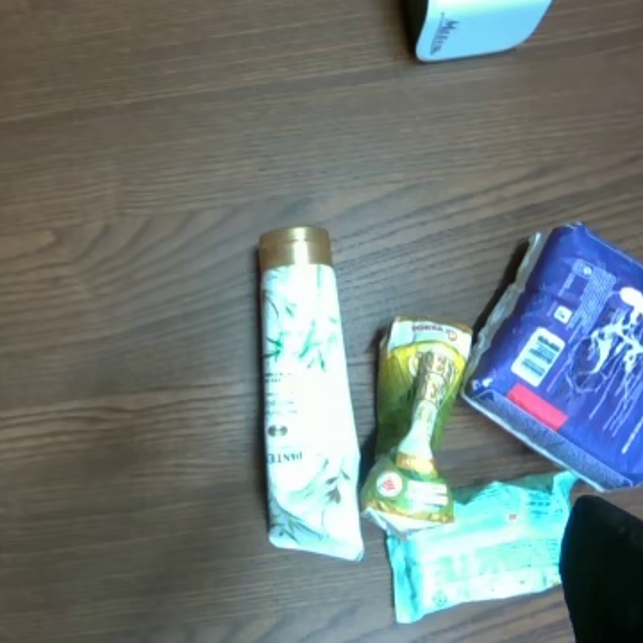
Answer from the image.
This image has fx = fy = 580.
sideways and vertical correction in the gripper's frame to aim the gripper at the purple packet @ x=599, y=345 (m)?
The in-plane displacement from the gripper axis to the purple packet @ x=599, y=345 amounts to 0.217 m to the right and 0.096 m down.
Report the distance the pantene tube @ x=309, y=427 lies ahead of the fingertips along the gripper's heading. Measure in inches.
That'd be 8.8 in.
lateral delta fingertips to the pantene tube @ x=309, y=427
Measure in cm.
3.9 cm to the right, approximately.
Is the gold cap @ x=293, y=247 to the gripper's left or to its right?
right
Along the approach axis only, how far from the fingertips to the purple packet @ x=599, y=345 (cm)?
The purple packet @ x=599, y=345: 24.2 cm.
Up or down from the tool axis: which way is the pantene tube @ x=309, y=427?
To aim directly at the pantene tube @ x=309, y=427, the end effector must shift, in its own frame, down.
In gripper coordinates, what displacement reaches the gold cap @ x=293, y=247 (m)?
In the gripper's frame, the offset from the fingertips to the gold cap @ x=293, y=247 is 0.030 m to the right, 0.049 m down and 0.288 m forward.
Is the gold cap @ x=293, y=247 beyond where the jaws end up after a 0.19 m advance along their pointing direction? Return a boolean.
true
